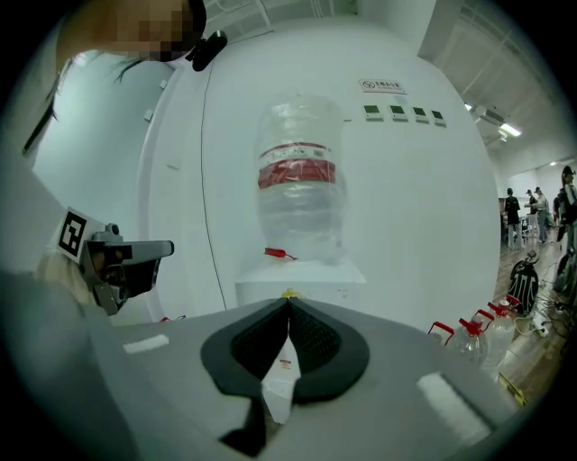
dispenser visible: yes
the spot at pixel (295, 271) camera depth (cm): 32.0
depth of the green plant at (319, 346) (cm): green plant not found
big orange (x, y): big orange not visible
